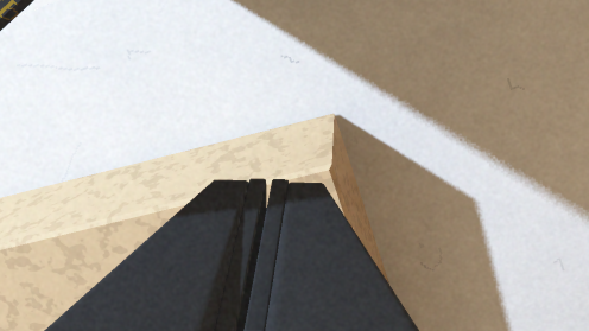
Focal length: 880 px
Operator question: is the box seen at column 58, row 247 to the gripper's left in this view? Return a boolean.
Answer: true
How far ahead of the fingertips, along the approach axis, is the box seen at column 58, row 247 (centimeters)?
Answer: 4.5 centimeters
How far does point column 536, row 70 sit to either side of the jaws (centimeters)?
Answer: 4.9 centimeters to the right
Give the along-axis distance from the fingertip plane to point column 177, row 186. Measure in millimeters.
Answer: 52 millimeters
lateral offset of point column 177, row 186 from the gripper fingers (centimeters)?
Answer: 2.4 centimeters to the left
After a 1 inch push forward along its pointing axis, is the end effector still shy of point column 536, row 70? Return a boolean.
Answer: true
